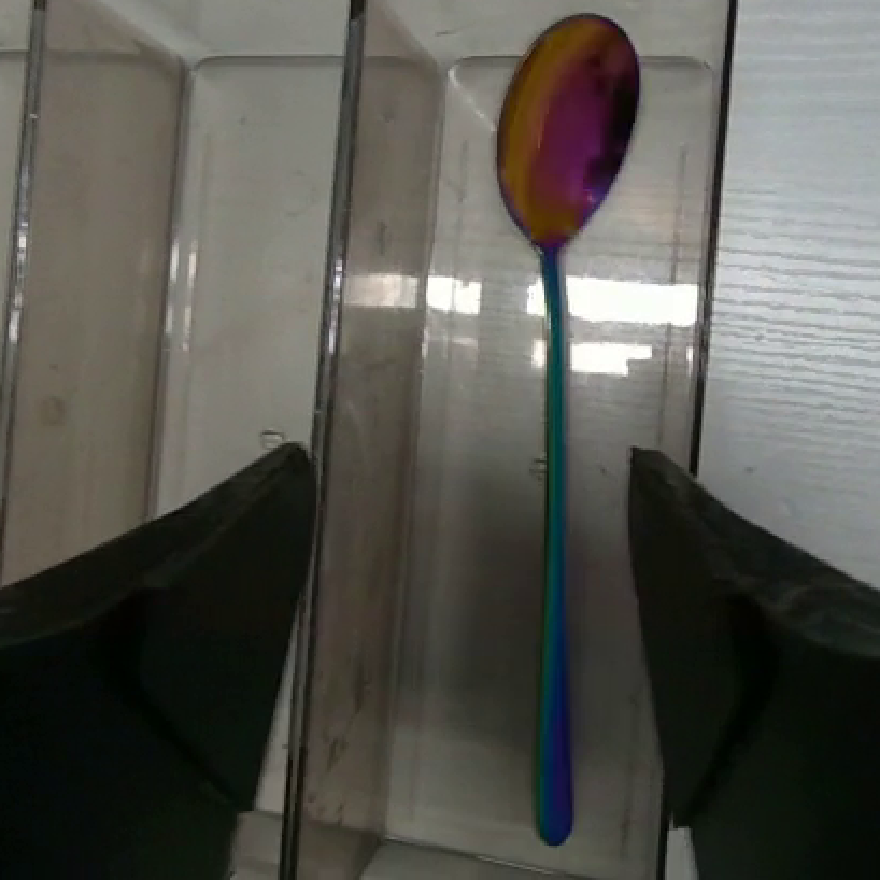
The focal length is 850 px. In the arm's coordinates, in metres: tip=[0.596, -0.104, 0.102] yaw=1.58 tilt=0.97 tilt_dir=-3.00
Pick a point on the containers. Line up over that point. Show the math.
Containers: at (399, 493)
Going straight down, the gripper lands at: (534, 455)
Gap right in the image ≈ -0.037 m
Gap up in the image ≈ -0.012 m
Image right, in the arm's axes = (cos(yaw), sin(yaw)) = (cos(1.58), sin(1.58)) = (-0.009, 1.000)
Image up, in the arm's axes = (-sin(yaw), cos(yaw)) = (-1.000, -0.009)
Move = gap right · image right + gap up · image up = -0.037 · (-0.009, 1.000) + (-0.012) · (-1.000, -0.009) = (0.012, -0.037) m
New position = tip + move = (0.596, -0.104) + (0.012, -0.037) = (0.608, -0.141) m
Distance to move = √(0.012² + (-0.037)²) = 0.039 m
Lined up already (within 0.02 m)? 0.039 ≥ 0.02, so no
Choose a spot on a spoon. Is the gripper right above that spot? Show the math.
Spoon: at (571, 128)
Going straight down, the gripper lands at: (534, 455)
Gap right in the image ≈ 0.013 m
Gap up in the image ≈ 0.079 m
Image right, in the arm's axes = (cos(yaw), sin(yaw)) = (cos(1.58), sin(1.58)) = (-0.009, 1.000)
Image up, in the arm's axes = (-sin(yaw), cos(yaw)) = (-1.000, -0.009)
Move = gap right · image right + gap up · image up = 0.013 · (-0.009, 1.000) + 0.079 · (-1.000, -0.009) = (-0.079, 0.012) m
New position = tip + move = (0.596, -0.104) + (-0.079, 0.012) = (0.517, -0.092) m
Distance to move = √((-0.079)² + 0.012²) = 0.080 m
Lined up (within 0.02 m)? 0.080 ≥ 0.02, so no
